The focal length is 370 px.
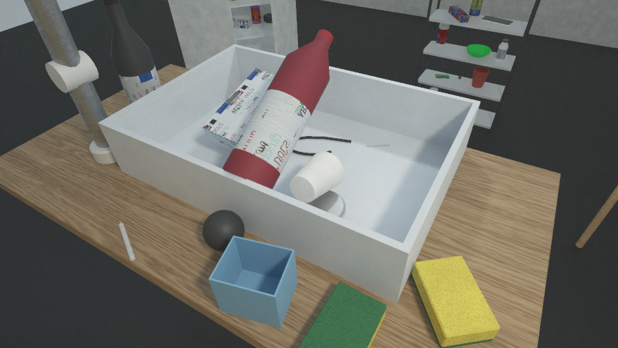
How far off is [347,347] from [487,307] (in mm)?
191

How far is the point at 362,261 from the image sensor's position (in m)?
0.515

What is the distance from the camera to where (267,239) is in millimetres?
621

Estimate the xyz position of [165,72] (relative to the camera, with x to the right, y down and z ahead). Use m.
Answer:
(-0.426, -0.300, 1.102)

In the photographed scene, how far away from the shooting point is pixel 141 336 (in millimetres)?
1429

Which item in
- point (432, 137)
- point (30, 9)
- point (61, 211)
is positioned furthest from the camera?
point (432, 137)

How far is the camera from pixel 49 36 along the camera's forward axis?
61.6cm

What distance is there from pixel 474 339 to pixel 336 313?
0.179 m

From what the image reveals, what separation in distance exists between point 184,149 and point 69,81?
0.801 feet

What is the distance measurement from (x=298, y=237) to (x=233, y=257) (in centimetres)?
10.0

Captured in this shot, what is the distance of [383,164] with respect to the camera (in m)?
0.757

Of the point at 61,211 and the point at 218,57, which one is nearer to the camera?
the point at 61,211

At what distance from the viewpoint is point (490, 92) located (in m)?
2.282

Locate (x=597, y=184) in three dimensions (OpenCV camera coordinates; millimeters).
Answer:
(1519, 56, 1957)

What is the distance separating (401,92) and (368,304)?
0.449 metres

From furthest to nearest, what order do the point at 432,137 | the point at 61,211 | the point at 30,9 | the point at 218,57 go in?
the point at 218,57, the point at 432,137, the point at 61,211, the point at 30,9

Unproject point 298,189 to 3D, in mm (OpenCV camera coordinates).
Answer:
(-17, 25, 603)

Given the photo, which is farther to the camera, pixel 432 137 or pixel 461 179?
pixel 432 137

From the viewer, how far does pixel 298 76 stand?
0.610 m

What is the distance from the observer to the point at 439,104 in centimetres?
74.0

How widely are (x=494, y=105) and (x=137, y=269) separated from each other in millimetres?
2564

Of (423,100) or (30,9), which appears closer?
(30,9)

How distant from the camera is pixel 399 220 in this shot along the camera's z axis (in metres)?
0.646
